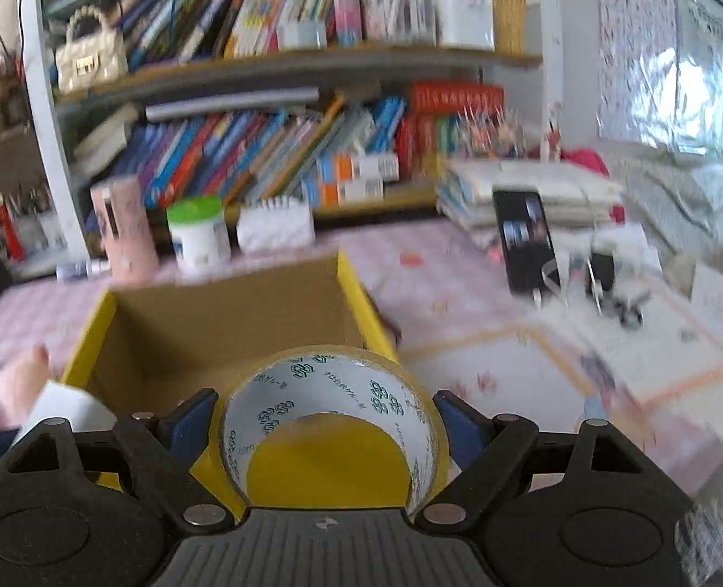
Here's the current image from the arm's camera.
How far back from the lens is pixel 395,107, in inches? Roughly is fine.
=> Estimated at 29 inches.
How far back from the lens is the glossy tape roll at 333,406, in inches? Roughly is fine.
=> Estimated at 6 inches.
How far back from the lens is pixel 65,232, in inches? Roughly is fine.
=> Estimated at 23 inches.
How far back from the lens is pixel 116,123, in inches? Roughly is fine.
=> Estimated at 23 inches.
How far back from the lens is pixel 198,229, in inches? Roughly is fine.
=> Estimated at 23 inches.
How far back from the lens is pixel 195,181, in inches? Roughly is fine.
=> Estimated at 27 inches.
